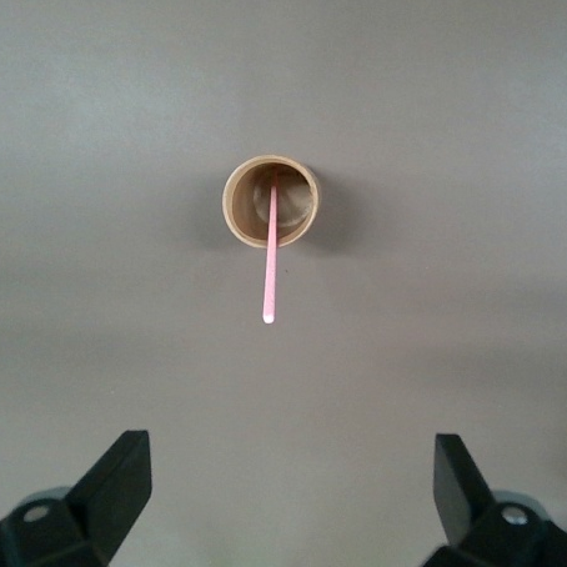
I'm aiming for the pink chopstick: left or right from here?
Left.
you need to point at the pink chopstick - up or down in your camera picture?
Up.
How far to go forward till I'm level with the pink chopstick? (in centimeters) Roughly is fine.
19 cm.
